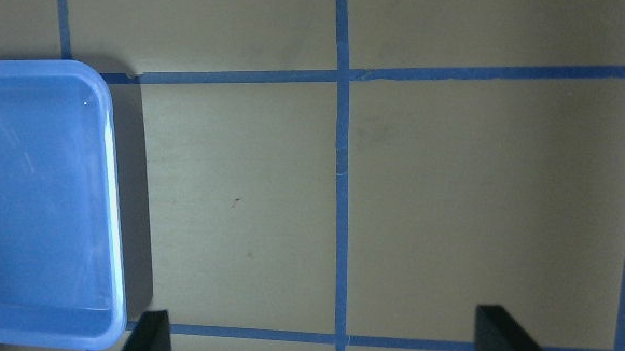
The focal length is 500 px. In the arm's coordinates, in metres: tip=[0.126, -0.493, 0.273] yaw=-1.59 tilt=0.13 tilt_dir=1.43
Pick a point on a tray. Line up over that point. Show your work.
Tray: at (21, 206)
Where the gripper would land: (338, 175)
Error right in the image ≈ -0.298 m
Error up in the image ≈ -0.030 m
Image right, in the arm's axes = (cos(yaw), sin(yaw)) = (cos(-1.59), sin(-1.59)) = (-0.019, -1.000)
Image up, in the arm's axes = (-sin(yaw), cos(yaw)) = (1.000, -0.019)
Move = error right × image right + error up × image up = -0.298 × (-0.019, -1.000) + (-0.030) × (1.000, -0.019) = (-0.024, 0.299) m
Goal = tip + move = (0.126, -0.493) + (-0.024, 0.299) = (0.102, -0.194) m
Length of the move = √((-0.024)² + 0.299²) = 0.300 m
Lined up before the move (within 0.02 m)? 0.300 ≥ 0.02, so no
